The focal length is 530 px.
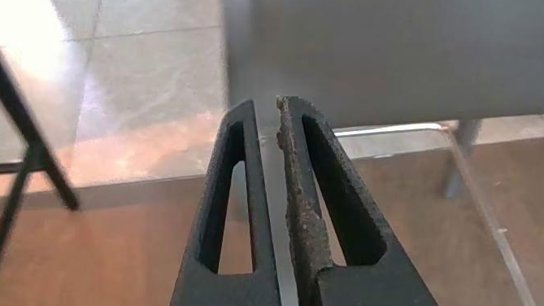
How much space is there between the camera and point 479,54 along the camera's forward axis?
301 mm

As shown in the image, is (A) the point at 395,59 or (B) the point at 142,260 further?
(B) the point at 142,260

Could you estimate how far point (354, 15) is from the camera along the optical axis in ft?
0.91

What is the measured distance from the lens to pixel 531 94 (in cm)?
32.7

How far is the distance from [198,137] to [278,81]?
2.753 ft

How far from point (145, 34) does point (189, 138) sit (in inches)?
18.72

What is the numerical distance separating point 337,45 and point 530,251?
0.77m

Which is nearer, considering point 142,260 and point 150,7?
point 142,260

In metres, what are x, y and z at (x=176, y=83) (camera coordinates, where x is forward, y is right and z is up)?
(1.265, -0.238, 0.170)

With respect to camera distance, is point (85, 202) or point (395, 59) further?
point (85, 202)

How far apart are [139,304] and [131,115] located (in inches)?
19.15

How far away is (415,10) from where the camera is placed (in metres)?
0.28

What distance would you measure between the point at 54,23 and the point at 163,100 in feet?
1.77

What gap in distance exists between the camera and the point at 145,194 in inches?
39.40

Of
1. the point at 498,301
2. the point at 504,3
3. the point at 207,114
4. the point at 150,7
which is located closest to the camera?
the point at 504,3

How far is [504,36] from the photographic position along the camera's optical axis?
295 millimetres

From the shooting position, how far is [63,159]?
1.07 metres

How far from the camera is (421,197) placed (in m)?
1.00

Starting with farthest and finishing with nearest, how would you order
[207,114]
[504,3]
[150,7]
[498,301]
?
1. [150,7]
2. [207,114]
3. [498,301]
4. [504,3]

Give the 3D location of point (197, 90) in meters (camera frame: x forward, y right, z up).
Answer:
(1.243, -0.182, 0.149)

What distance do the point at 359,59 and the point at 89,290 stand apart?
71.0cm

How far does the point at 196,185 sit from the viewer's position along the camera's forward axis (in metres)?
1.02

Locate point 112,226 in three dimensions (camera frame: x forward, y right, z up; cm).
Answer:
(94.0, -29.2, -13.5)
